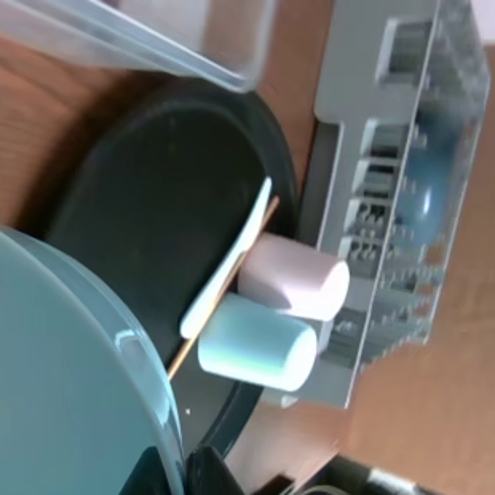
How far does the blue cup lie from the point of view of this shot?
A) 43.2 centimetres B) 91.3 centimetres C) 193.2 centimetres
=> A
Tell me the actual length of the blue cup.
A) 29.7 centimetres B) 17.0 centimetres C) 52.0 centimetres D) 9.7 centimetres
=> D
How wide must the gripper open to fit around the blue cup?
A) 2.4 centimetres B) 4.0 centimetres C) 6.5 centimetres
=> C
